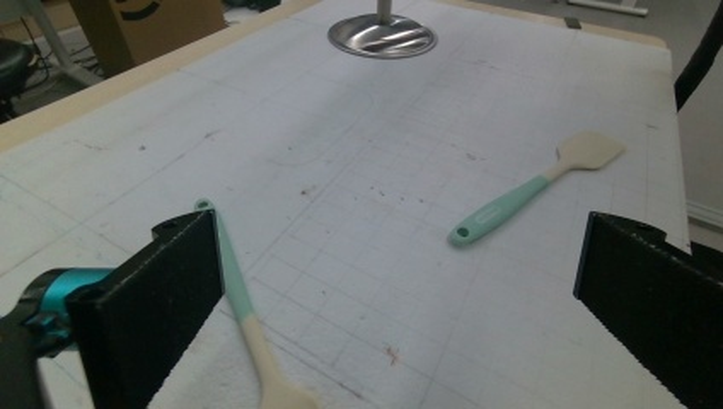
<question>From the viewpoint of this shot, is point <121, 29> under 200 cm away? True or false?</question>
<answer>True.</answer>
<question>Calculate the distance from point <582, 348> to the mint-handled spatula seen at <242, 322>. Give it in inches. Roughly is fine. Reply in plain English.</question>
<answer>Straight-line distance, point <582, 348> to the mint-handled spatula seen at <242, 322>: 7 in.</answer>
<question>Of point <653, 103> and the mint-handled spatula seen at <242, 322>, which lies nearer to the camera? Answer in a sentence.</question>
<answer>Point <653, 103> and the mint-handled spatula seen at <242, 322> differ in depth, and the closer of them is the mint-handled spatula seen at <242, 322>.</answer>
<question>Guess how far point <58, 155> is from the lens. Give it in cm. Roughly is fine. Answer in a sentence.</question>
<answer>Point <58, 155> lies at roughly 31 cm from the camera.</answer>
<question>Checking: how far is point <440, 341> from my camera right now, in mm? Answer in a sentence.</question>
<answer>Point <440, 341> lies at roughly 202 mm from the camera.</answer>
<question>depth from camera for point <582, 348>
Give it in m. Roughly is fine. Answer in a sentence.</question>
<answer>The distance from the camera to point <582, 348> is 0.20 m.</answer>
